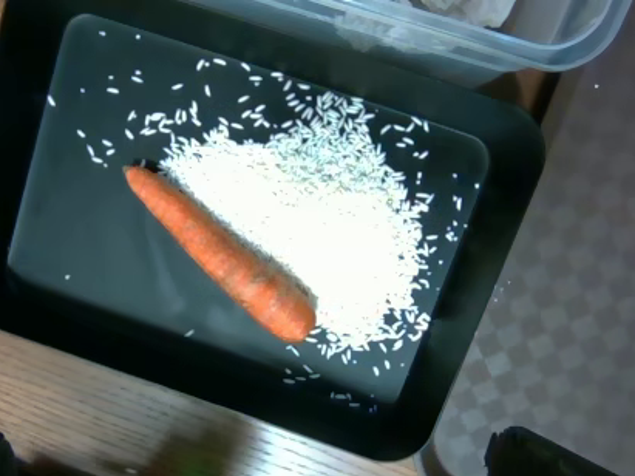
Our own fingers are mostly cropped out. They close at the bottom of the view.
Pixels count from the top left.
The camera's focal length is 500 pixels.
Are my fingertips within 20 cm of the black tray seen at (53, 223)? (yes/no)
Answer:
No
In which direction and by how much should the end effector translate sideways to align with the orange carrot seen at (255, 285)? Reply in plain English.
Answer:
For the orange carrot seen at (255, 285): 0.5 cm right.
How far ahead of the fingertips, in the direction they point, is the orange carrot seen at (255, 285)? Reply in plain English.
Answer:
I'd say 16.9 cm.
